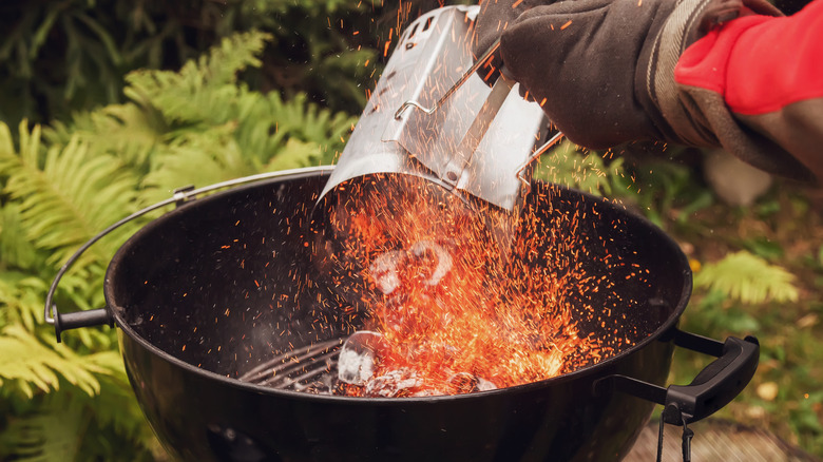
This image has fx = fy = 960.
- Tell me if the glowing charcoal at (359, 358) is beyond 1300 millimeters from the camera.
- No
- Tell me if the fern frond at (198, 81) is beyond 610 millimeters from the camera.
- Yes
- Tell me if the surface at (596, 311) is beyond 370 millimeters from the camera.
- Yes
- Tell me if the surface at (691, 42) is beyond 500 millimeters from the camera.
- Yes
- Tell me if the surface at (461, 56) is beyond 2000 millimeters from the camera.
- No
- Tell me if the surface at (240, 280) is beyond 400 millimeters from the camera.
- Yes
